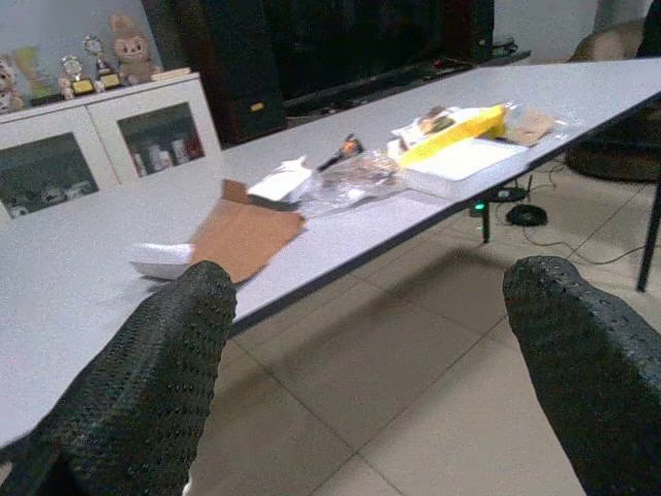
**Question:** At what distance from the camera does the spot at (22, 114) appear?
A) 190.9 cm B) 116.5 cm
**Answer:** B) 116.5 cm

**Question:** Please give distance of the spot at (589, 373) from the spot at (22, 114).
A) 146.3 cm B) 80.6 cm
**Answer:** A) 146.3 cm

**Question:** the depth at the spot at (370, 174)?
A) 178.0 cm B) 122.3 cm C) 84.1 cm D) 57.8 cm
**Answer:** D) 57.8 cm

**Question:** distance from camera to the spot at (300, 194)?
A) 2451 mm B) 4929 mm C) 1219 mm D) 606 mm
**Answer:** D) 606 mm

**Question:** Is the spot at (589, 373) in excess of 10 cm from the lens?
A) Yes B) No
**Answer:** B) No

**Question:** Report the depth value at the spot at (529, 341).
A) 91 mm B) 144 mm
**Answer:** A) 91 mm

